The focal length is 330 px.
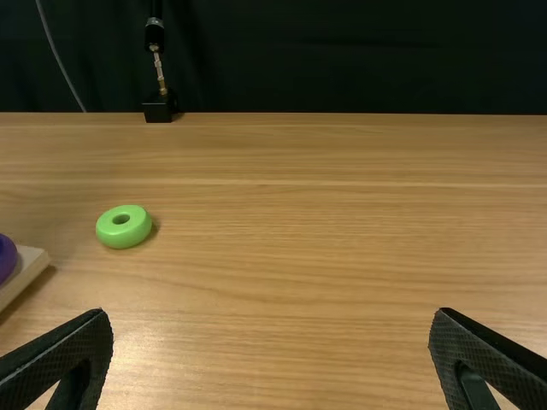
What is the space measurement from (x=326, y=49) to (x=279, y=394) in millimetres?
596

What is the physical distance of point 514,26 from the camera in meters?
0.57

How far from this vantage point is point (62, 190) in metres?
0.42

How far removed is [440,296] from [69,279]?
0.33 metres

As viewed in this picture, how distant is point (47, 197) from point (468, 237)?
480mm

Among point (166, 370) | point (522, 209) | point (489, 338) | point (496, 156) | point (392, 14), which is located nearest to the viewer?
point (489, 338)

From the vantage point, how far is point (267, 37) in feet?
2.05

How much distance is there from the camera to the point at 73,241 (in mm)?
340

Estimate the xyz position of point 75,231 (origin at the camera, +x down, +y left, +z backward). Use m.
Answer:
(0.026, 0.206, -0.352)

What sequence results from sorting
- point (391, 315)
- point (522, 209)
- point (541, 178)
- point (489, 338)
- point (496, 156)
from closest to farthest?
point (489, 338), point (391, 315), point (522, 209), point (541, 178), point (496, 156)

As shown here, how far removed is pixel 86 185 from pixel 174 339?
0.27 metres

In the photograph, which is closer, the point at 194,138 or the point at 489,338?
the point at 489,338

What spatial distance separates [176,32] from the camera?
641 millimetres

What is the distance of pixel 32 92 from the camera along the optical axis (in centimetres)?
72.7

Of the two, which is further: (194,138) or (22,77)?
(22,77)

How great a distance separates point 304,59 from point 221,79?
0.565ft

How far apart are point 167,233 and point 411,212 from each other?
10.45 inches

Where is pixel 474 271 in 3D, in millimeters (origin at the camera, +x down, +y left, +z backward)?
(58, -186, -296)

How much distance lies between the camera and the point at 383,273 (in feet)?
0.97

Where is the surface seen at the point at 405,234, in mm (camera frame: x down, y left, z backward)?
(29, -140, -337)

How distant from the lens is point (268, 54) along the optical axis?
0.64 meters

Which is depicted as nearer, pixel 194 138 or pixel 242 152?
pixel 242 152

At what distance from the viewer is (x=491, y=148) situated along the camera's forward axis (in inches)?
18.86
